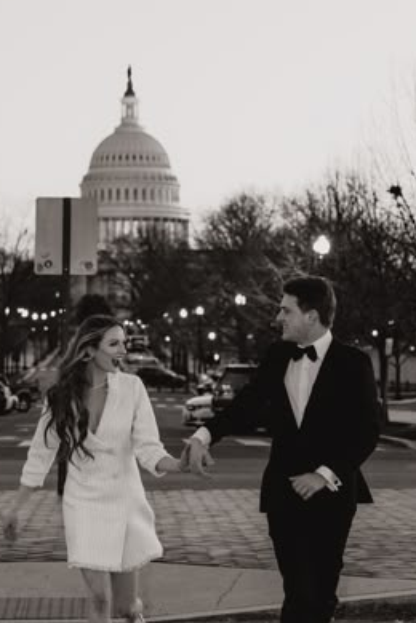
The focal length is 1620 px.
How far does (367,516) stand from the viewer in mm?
15041

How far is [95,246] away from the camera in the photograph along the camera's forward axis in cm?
1336

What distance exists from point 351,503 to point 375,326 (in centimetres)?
3373

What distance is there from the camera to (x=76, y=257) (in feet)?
43.7

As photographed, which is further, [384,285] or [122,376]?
[384,285]

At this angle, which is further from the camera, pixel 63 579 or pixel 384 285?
pixel 384 285

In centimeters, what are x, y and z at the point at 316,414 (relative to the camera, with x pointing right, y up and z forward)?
(45, -43, 670)

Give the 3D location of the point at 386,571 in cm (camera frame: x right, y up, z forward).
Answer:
(122, -178, 1113)

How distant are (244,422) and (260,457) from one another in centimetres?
2152

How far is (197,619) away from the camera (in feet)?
30.6

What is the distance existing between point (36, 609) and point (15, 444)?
23.5m

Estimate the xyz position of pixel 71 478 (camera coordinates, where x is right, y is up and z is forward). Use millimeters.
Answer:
(-584, -713, 6914)

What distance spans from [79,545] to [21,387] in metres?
67.8

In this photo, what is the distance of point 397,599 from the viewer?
9515 millimetres

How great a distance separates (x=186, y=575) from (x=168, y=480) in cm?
1046

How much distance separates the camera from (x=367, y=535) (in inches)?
526

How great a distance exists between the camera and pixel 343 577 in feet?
34.4

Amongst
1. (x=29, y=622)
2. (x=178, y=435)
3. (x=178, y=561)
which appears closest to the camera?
(x=29, y=622)

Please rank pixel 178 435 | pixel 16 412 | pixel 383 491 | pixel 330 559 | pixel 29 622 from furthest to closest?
pixel 16 412, pixel 178 435, pixel 383 491, pixel 29 622, pixel 330 559

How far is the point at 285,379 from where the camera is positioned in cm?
683

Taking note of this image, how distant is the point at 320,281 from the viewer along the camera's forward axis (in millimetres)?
6818

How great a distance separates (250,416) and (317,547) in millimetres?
614
